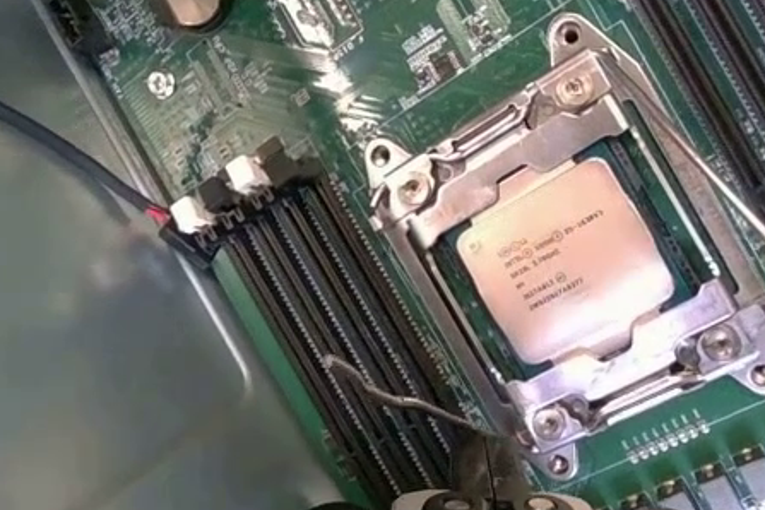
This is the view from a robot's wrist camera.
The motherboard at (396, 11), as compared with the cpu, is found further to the left in the image.
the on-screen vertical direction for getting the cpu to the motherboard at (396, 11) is up
